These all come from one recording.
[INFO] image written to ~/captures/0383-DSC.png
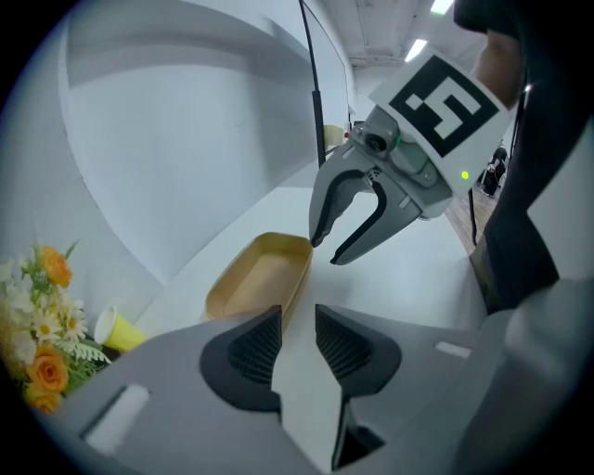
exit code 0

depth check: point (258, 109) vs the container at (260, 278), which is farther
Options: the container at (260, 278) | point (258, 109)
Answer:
point (258, 109)
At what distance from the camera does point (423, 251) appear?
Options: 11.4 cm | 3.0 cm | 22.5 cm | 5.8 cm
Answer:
22.5 cm
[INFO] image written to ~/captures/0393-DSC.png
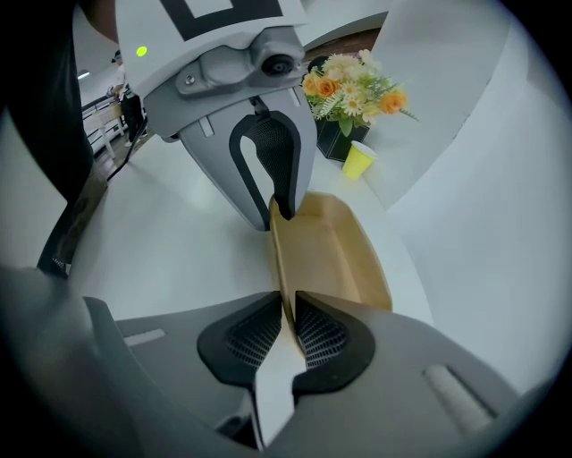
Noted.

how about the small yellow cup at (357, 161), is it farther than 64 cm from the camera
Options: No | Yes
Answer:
No
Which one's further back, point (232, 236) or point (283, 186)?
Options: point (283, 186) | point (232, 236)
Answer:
point (232, 236)
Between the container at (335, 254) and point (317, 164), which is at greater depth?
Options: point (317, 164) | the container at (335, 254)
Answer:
point (317, 164)
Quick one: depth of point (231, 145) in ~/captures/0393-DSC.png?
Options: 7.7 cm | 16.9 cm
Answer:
7.7 cm
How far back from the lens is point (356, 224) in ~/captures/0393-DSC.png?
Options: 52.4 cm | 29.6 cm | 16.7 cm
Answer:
16.7 cm
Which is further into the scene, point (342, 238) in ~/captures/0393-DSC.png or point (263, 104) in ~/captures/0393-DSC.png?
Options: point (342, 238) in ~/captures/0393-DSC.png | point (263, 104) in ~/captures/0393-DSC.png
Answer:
point (342, 238) in ~/captures/0393-DSC.png
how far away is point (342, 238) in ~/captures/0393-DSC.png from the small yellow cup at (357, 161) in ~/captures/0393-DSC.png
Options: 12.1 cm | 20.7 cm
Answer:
20.7 cm
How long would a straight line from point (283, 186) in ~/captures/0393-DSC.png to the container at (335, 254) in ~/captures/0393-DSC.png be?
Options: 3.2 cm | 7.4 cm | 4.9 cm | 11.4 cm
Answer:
11.4 cm
